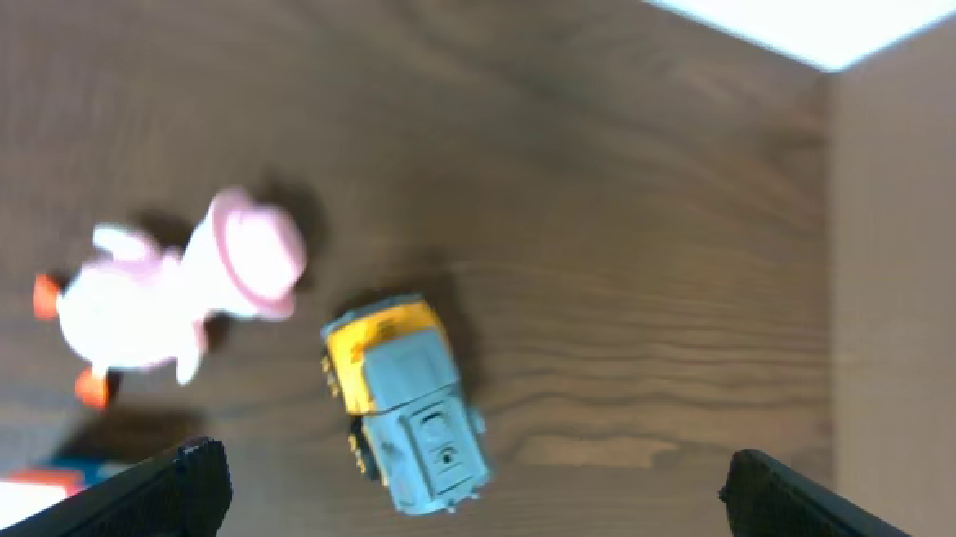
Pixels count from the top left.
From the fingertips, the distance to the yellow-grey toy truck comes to one hundred forty-seven millimetres.
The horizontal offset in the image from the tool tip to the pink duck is one hundred thirty-four millimetres left.
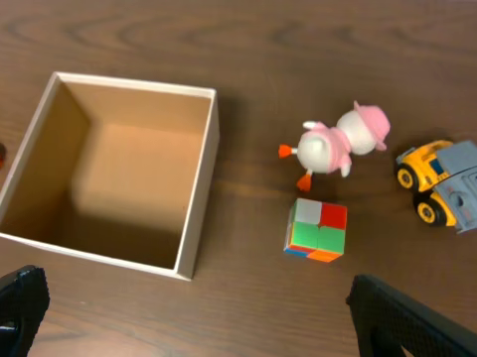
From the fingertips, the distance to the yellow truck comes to three hundred thirty-two millimetres.
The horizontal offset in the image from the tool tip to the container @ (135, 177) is seventy-nine millimetres left.
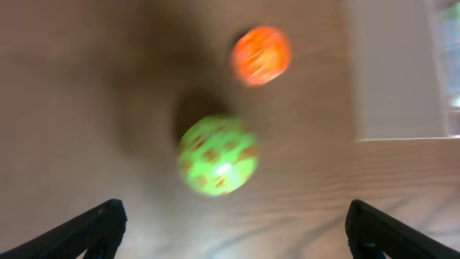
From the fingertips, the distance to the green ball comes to seventy-five millimetres.
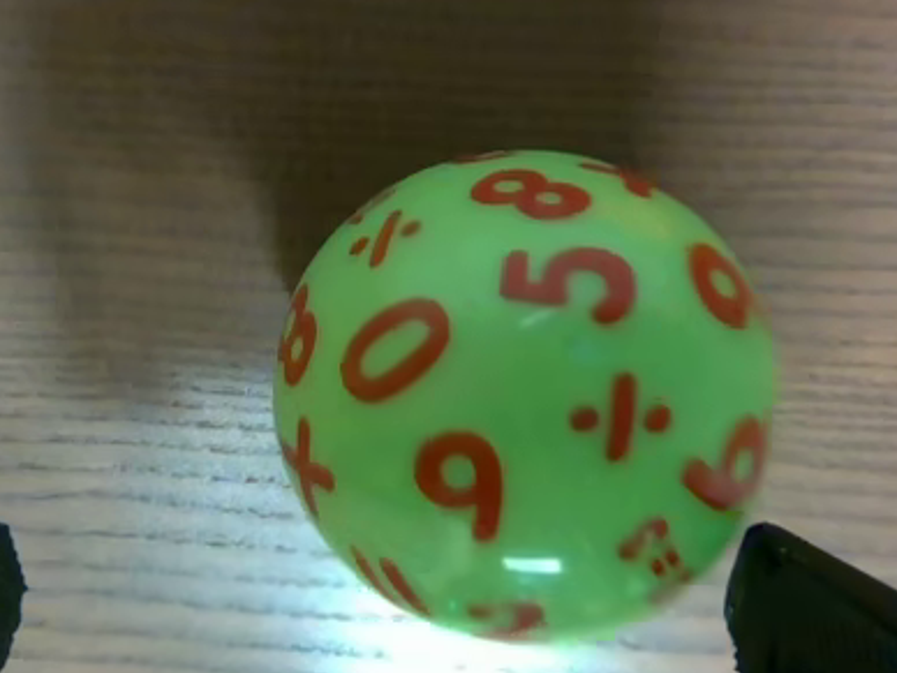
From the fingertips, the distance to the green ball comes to thirty-six millimetres.
